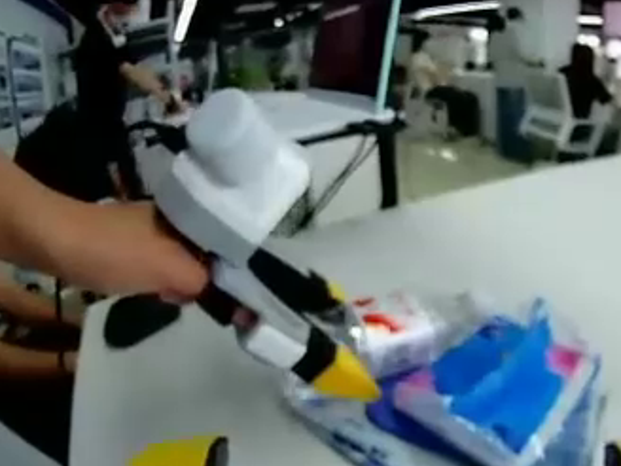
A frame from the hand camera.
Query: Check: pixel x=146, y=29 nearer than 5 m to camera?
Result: Yes
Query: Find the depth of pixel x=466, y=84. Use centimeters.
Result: 390.8 cm
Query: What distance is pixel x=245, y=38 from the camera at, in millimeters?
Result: 4787 mm
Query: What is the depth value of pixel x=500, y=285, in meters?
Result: 0.378 m
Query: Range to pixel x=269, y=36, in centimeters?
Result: 484.0 cm
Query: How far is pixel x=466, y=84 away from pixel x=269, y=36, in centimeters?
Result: 260.7 cm
